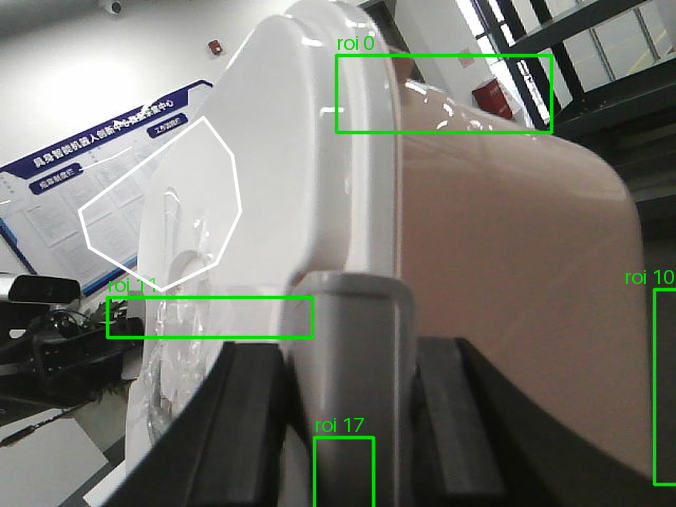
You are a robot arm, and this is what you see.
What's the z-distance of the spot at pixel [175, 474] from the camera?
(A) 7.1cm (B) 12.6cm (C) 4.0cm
(A)
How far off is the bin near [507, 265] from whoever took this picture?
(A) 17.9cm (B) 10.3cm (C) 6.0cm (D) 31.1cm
(A)
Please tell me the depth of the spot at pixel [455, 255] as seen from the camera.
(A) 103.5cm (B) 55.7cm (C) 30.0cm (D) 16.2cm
(D)
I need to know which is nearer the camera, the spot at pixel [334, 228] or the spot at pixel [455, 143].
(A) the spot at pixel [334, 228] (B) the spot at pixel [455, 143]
(A)
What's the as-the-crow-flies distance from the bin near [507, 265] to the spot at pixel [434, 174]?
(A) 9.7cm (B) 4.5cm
(B)
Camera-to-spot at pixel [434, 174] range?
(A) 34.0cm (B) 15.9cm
(B)
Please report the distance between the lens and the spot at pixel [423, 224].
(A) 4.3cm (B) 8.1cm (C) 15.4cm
(C)
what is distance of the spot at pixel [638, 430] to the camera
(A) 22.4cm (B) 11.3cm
(A)
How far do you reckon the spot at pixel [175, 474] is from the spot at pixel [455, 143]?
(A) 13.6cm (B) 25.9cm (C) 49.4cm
(A)
